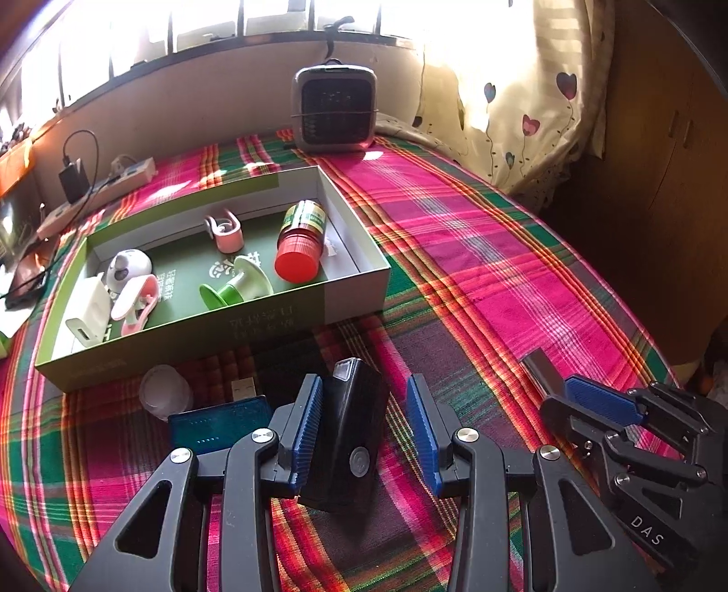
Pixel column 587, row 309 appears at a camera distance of 7 inches.
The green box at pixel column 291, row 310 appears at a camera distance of 5 inches.
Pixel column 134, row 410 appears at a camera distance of 4 inches.
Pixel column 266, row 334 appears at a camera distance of 6 inches.
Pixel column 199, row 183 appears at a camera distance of 11 inches.
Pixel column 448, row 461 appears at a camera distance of 3 inches.
